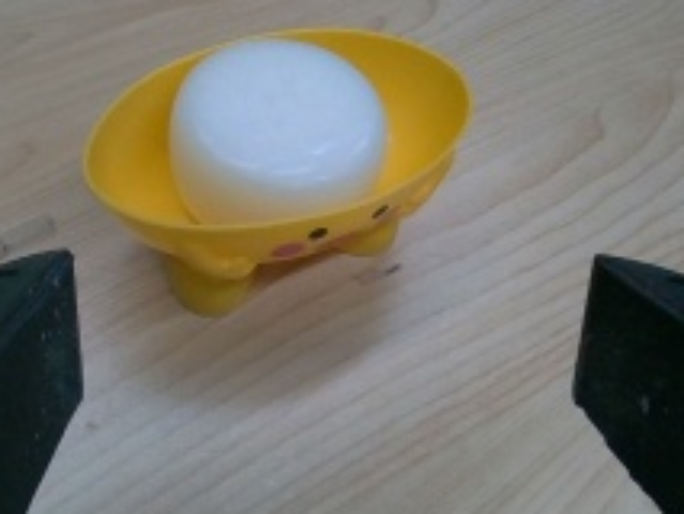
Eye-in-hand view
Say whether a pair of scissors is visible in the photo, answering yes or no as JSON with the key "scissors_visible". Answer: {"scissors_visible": "no"}
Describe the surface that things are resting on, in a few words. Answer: Light wood-grain surface
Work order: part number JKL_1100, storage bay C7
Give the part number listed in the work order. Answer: JKL_1100
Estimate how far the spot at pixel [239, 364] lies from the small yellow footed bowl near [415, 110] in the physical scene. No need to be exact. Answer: 104 mm
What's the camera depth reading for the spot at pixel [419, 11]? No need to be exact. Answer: 348 mm
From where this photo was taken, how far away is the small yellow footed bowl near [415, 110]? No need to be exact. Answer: 243 mm
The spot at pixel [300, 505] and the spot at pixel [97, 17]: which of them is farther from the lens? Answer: the spot at pixel [97, 17]
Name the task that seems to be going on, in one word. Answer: Grasping
